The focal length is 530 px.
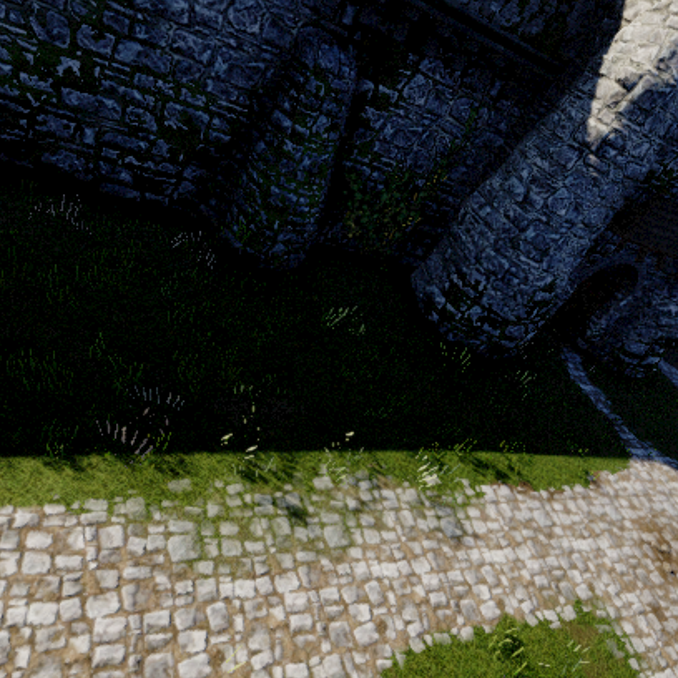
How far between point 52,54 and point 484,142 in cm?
1187

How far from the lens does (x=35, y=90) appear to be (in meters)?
12.2

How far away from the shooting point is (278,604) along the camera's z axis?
28.0 feet

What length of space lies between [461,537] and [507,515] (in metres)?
1.60

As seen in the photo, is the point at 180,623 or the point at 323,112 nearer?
the point at 180,623

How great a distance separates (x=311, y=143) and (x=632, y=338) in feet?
48.6

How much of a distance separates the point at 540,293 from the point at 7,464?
545 inches

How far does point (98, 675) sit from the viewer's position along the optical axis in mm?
6937

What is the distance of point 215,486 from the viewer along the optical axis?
31.2 feet

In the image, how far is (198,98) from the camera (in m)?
13.2

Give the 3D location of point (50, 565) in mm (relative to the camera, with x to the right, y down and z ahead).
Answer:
(-3985, 3128, 7544)

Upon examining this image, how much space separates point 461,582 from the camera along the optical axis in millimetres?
10317

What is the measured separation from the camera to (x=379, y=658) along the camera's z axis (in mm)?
8588

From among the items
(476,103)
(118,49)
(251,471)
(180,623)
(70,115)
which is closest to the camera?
(180,623)

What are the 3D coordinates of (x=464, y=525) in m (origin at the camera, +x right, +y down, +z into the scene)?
(2.69, 3.97, 11.41)

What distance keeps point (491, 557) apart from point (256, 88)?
40.4ft

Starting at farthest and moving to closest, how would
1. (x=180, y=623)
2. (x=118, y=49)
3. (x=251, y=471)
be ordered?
(x=118, y=49)
(x=251, y=471)
(x=180, y=623)

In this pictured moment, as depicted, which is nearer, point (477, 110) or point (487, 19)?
point (487, 19)

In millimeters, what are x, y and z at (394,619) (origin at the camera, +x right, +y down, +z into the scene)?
(958, 4747, 9175)

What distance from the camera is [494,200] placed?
15.5 meters

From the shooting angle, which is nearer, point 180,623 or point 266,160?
point 180,623

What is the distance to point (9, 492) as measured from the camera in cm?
803

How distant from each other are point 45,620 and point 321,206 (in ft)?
37.5
